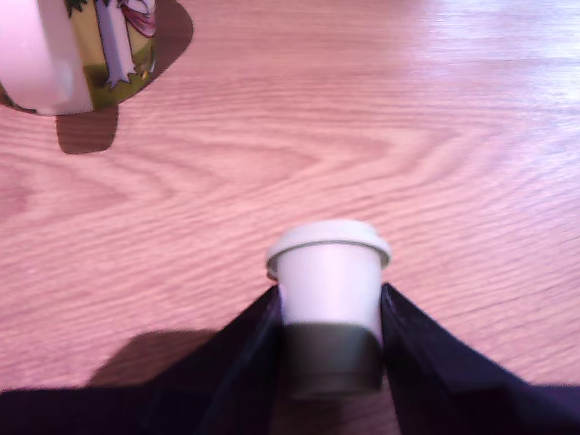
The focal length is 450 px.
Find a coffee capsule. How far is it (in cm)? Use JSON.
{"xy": [328, 284], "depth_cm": 11.4}
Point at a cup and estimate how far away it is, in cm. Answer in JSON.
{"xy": [78, 25], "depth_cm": 14.9}
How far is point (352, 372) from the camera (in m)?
0.106
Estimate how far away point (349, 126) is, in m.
0.201
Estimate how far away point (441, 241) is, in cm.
16.8
